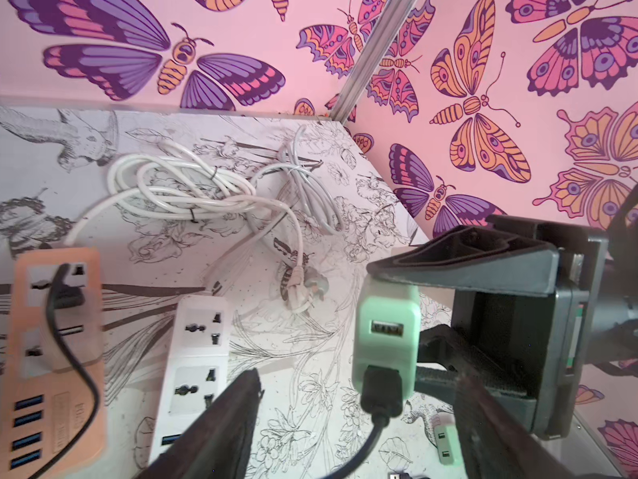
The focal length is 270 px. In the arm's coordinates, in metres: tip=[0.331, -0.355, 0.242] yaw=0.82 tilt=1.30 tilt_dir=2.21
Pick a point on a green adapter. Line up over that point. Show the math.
Green adapter: at (386, 331)
Going straight down, the gripper lands at: (219, 463)
Gap right in the image ≈ 0.007 m
Gap up in the image ≈ 0.017 m
Image right, in the arm's axes = (cos(yaw), sin(yaw)) = (cos(0.82), sin(0.82)) = (0.682, 0.731)
Image up, in the arm's axes = (-sin(yaw), cos(yaw)) = (-0.731, 0.682)
Move = gap right × image right + gap up × image up = 0.007 × (0.682, 0.731) + 0.017 × (-0.731, 0.682) = (-0.008, 0.017) m
Target = tip + move = (0.331, -0.355) + (-0.008, 0.017) = (0.323, -0.338) m
Length of the move = √((-0.008)² + 0.017²) = 0.019 m
Already lined up (within 0.02 m)? 0.019 < 0.02, so yes
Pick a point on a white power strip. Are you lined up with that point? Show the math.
White power strip: at (195, 365)
Going straight down, the gripper lands at: (219, 463)
Gap right in the image ≈ -0.047 m
Gap up in the image ≈ 0.059 m
Image right, in the arm's axes = (cos(yaw), sin(yaw)) = (cos(0.82), sin(0.82)) = (0.682, 0.731)
Image up, in the arm's axes = (-sin(yaw), cos(yaw)) = (-0.731, 0.682)
Move = gap right × image right + gap up × image up = -0.047 × (0.682, 0.731) + 0.059 × (-0.731, 0.682) = (-0.075, 0.006) m
Target = tip + move = (0.331, -0.355) + (-0.075, 0.006) = (0.256, -0.349) m
Length of the move = √((-0.075)² + 0.006²) = 0.075 m
Lined up (within 0.02 m)? 0.075 ≥ 0.02, so no
